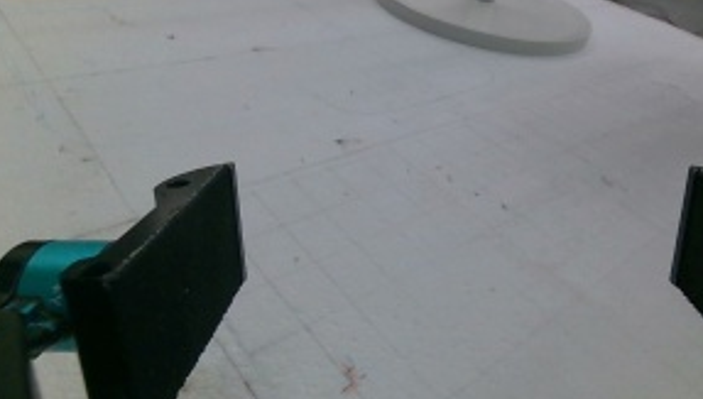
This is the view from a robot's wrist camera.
In terms of distance from the camera, does the surface at (172,74) exceed the surface at (194,11)?
A. No
B. Yes
A

Say the depth of the surface at (270,160).
A. 5.6 inches
B. 10.4 inches
B

Measure the straight-line distance from the surface at (532,52) to the surface at (194,11).
A. 16.3 inches
B. 10.8 inches
B

